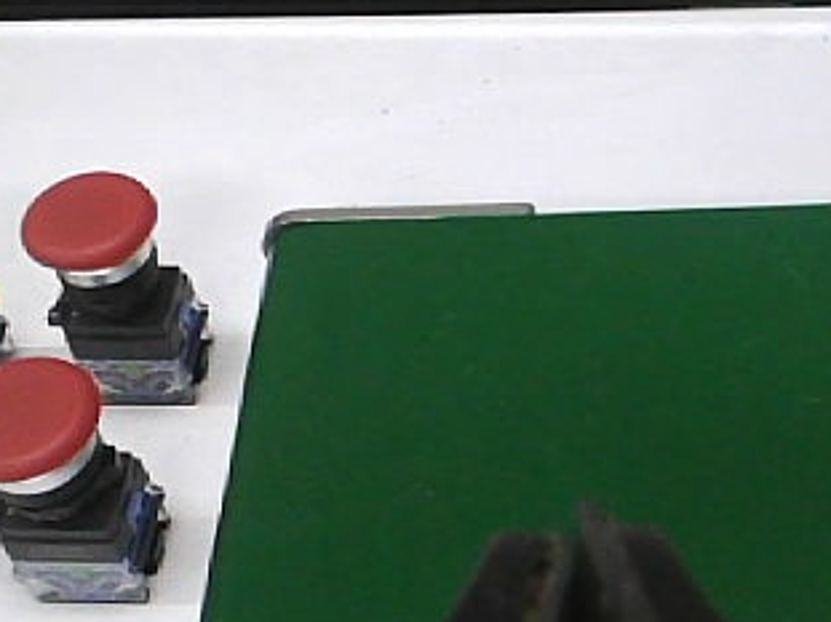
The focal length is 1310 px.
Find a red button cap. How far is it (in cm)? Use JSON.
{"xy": [92, 220], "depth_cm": 37.7}
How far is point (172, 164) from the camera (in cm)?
50.2
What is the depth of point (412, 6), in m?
0.565
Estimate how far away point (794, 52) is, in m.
0.535
